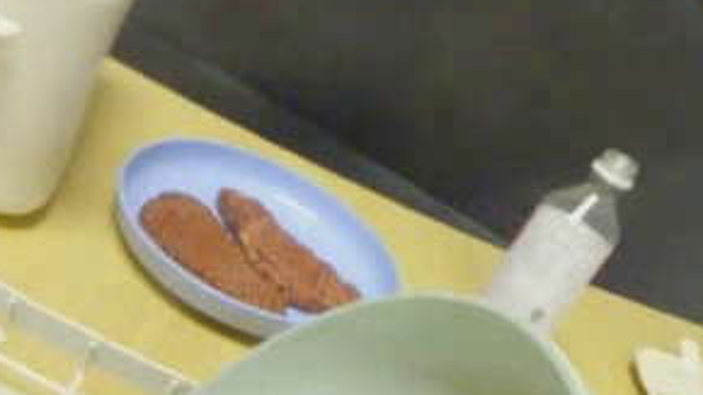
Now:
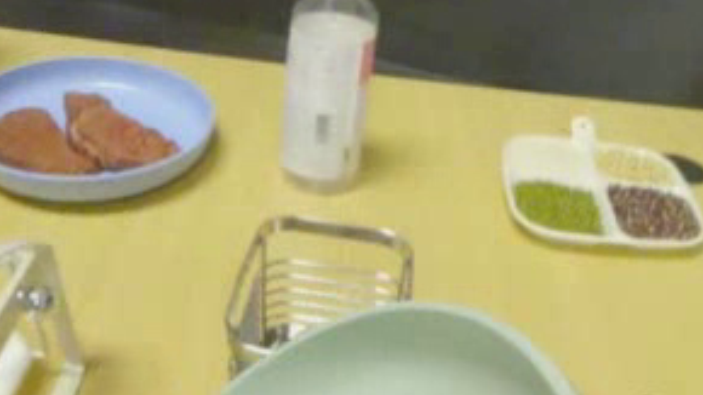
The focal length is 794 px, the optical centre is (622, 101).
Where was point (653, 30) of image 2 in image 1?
out of view
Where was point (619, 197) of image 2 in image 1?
out of view
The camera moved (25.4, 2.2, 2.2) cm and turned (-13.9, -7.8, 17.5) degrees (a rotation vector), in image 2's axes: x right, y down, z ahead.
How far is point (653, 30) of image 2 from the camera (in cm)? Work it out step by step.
Match in image 1: out of view, so can't triangulate
Estimated depth ≈ 95.1 cm
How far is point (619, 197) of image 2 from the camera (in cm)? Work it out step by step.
Match in image 1: out of view, so can't triangulate
Estimated depth ≈ 66.1 cm
